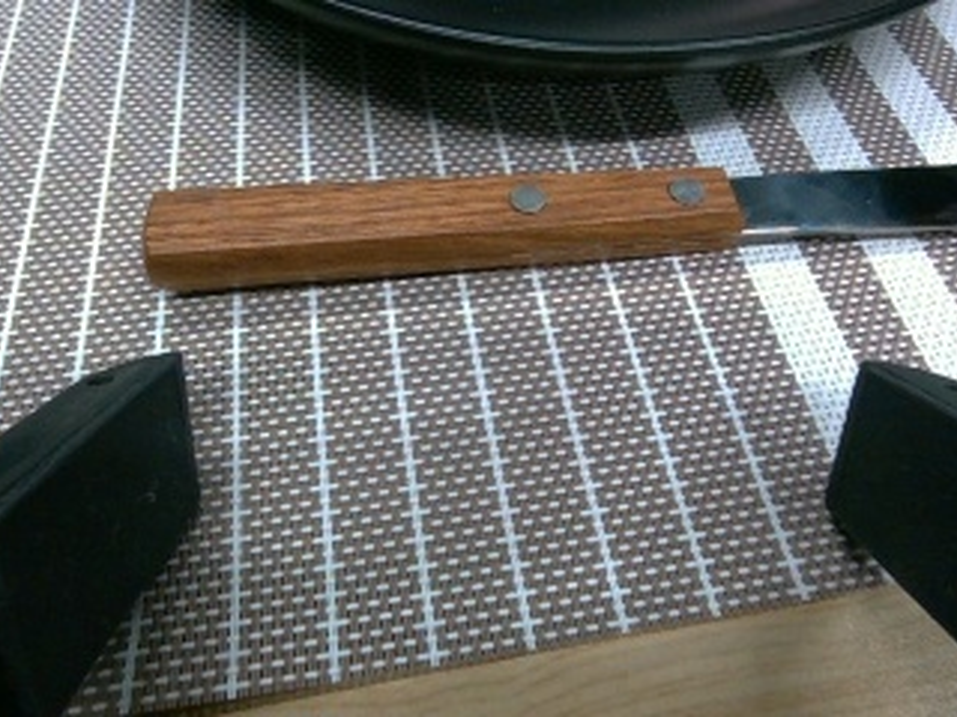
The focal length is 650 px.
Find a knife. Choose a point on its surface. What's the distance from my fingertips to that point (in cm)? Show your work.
Where the fingertips would meet: pixel (507, 401), depth ~ 11.4 cm
Knife: pixel (366, 231), depth ~ 10.4 cm
Ahead = object depth - fingertip depth = 10.4 - 11.4 = -1.0 cm
Right of the fingertips ~ -2.3 cm
Down from the fingertips ~ -2.8 cm
Distance = sqrt(ahead**2 + right**2 + down**2) = sqrt((-1.0)**2 + (-2.3)**2 + (-2.8)**2) = 3.8 cm
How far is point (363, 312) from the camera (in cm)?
10.9
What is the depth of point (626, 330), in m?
0.108
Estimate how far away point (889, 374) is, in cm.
7.6
